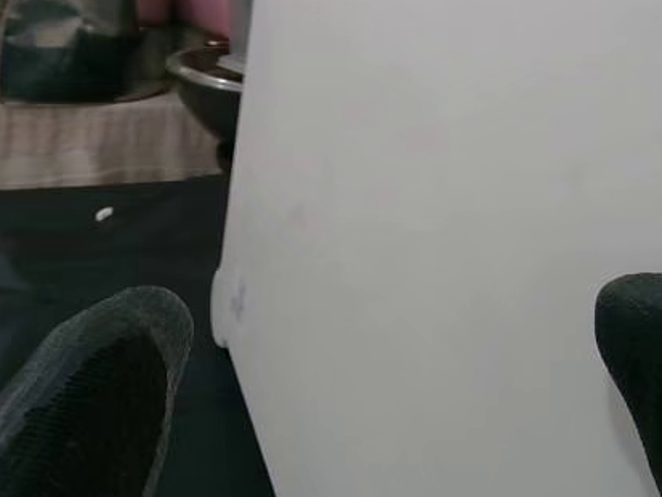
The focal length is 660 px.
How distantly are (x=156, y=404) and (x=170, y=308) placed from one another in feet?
0.051

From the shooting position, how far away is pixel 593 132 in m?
0.124

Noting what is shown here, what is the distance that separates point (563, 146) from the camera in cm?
13.2

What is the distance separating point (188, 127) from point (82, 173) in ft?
0.562

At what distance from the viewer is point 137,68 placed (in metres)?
1.010

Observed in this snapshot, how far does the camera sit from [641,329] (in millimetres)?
88

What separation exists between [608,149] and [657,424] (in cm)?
5.6

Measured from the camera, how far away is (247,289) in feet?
1.337

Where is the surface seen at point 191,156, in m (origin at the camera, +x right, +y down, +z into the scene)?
(-0.217, -0.144, 1.023)

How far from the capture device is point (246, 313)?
1.340 feet

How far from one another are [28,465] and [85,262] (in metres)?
0.490

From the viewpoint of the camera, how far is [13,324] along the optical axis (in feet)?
1.426

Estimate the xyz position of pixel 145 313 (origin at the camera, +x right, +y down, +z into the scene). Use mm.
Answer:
(-25, 9, 89)

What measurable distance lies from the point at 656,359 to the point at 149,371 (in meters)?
0.065

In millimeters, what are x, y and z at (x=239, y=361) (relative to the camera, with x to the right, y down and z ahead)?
(-57, 71, 413)

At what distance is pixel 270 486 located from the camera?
0.332m

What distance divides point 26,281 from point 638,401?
0.479m

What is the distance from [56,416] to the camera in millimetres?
67
